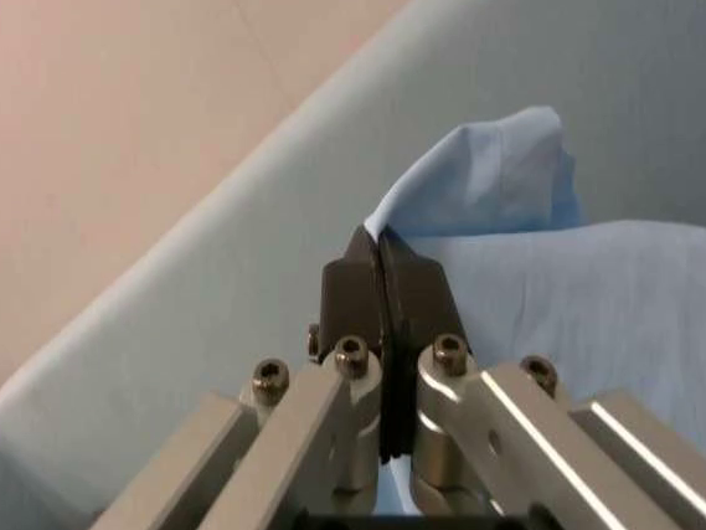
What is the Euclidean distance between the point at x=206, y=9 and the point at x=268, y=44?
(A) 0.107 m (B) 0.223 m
(A)
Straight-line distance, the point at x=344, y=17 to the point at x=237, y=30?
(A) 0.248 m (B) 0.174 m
(B)
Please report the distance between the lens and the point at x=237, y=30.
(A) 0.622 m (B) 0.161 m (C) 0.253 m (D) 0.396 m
(A)
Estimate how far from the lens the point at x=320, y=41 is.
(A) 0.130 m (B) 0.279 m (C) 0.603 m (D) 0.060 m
(C)
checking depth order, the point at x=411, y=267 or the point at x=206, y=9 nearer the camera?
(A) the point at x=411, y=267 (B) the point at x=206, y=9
(A)
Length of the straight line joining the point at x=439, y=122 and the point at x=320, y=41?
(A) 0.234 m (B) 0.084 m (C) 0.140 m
(A)
